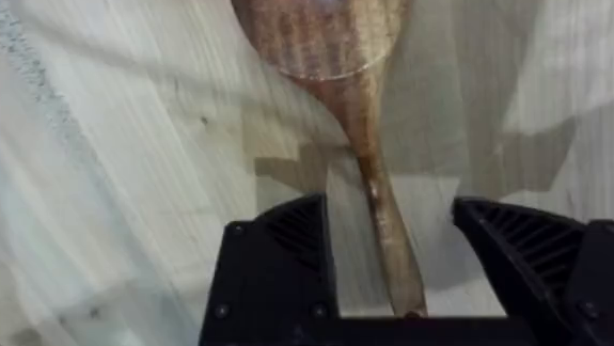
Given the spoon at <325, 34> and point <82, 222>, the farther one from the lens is point <82, 222>.
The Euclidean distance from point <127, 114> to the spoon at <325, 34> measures 10.4 centimetres.
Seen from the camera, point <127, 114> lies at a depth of 19.2 centimetres.
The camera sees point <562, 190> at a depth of 19.8 centimetres.
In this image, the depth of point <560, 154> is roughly 19.0 centimetres.
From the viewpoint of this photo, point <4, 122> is 19.7 centimetres away.
